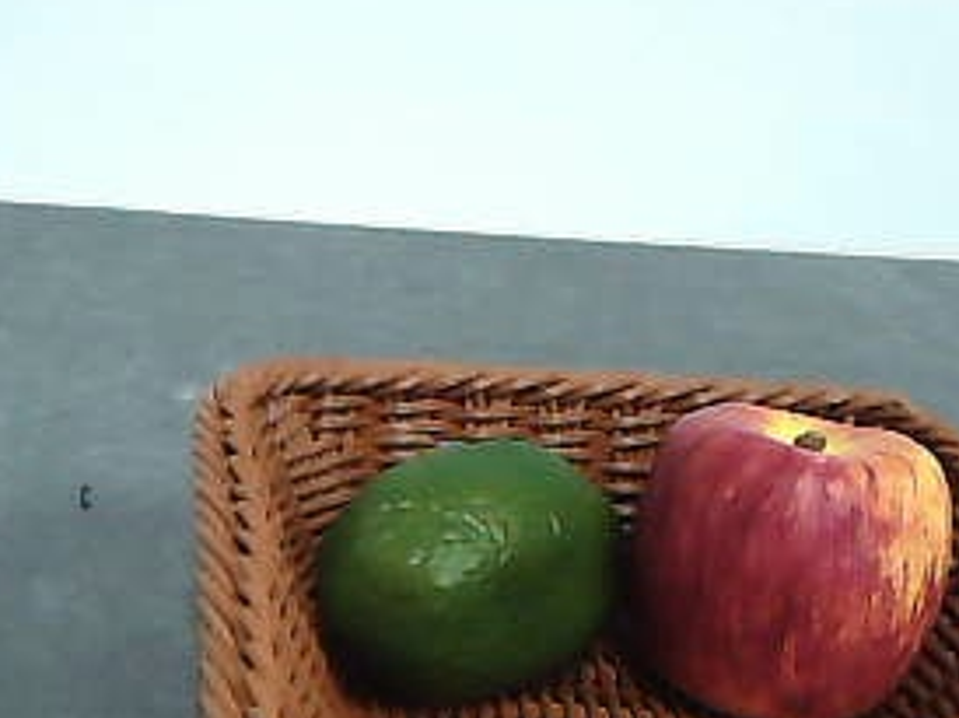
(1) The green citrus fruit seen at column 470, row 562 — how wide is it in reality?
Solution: The green citrus fruit seen at column 470, row 562: about 2.7 inches.
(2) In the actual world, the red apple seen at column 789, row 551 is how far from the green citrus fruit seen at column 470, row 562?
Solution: It comes to 2.7 inches.
